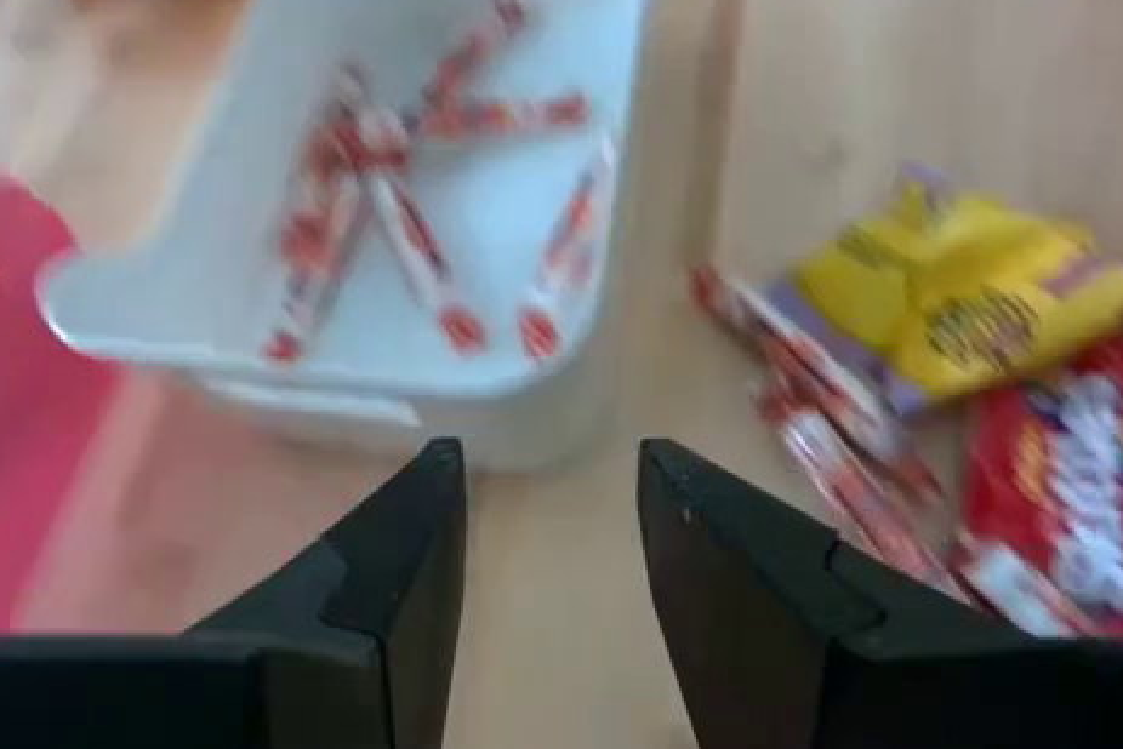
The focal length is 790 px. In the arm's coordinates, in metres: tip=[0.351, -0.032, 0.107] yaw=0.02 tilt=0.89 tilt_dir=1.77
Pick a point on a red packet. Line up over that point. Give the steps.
Red packet: pixel (1092, 493)
Going straight down, the gripper lands at: (616, 618)
Error right in the image ≈ 0.114 m
Error up in the image ≈ 0.021 m
Image right, in the arm's axes = (cos(yaw), sin(yaw)) = (cos(0.02), sin(0.02)) = (1.000, 0.020)
Image up, in the arm's axes = (-sin(yaw), cos(yaw)) = (-0.020, 1.000)
Move = error right × image right + error up × image up = 0.114 × (1.000, 0.020) + 0.021 × (-0.020, 1.000) = (0.114, 0.023) m
Target = tip + move = (0.351, -0.032) + (0.114, 0.023) = (0.465, -0.009) m
Distance to move = √(0.114² + 0.023²) = 0.116 m
Already lined up (within 0.02 m)? 0.116 ≥ 0.02, so no
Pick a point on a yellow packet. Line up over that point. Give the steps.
Yellow packet: pixel (964, 306)
Going straight down, the gripper lands at: (616, 618)
Error right in the image ≈ 0.094 m
Error up in the image ≈ 0.065 m
Image right, in the arm's axes = (cos(yaw), sin(yaw)) = (cos(0.02), sin(0.02)) = (1.000, 0.020)
Image up, in the arm's axes = (-sin(yaw), cos(yaw)) = (-0.020, 1.000)
Move = error right × image right + error up × image up = 0.094 × (1.000, 0.020) + 0.065 × (-0.020, 1.000) = (0.093, 0.067) m
Target = tip + move = (0.351, -0.032) + (0.093, 0.067) = (0.444, 0.035) m
Distance to move = √(0.093² + 0.067²) = 0.115 m
Already lined up (within 0.02 m)? 0.115 ≥ 0.02, so no
